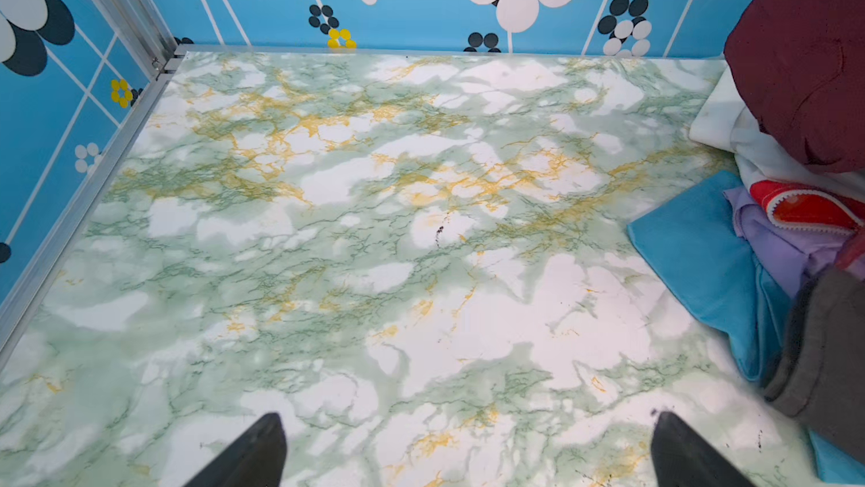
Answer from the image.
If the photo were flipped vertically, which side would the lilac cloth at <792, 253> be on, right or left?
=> Right
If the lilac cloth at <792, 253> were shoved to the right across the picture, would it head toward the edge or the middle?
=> The edge
